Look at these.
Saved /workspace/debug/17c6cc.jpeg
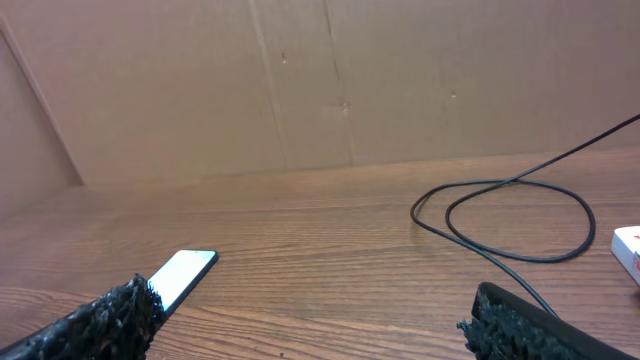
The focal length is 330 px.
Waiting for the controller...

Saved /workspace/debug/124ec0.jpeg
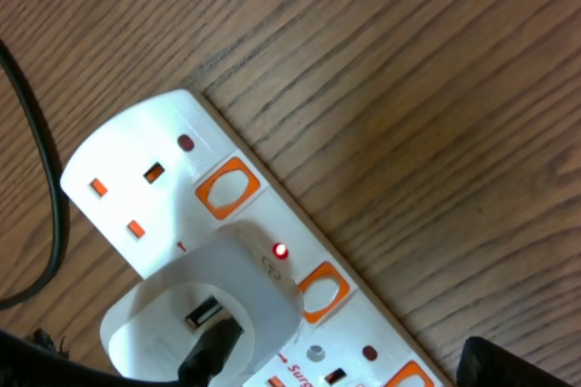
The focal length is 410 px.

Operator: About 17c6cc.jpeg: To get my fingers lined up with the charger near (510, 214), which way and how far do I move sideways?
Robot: Right by 24.4 centimetres.
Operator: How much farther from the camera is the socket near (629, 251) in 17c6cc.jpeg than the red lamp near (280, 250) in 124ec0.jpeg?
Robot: 13.4 centimetres.
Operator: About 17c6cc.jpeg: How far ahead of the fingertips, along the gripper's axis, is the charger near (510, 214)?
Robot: 28.4 centimetres.
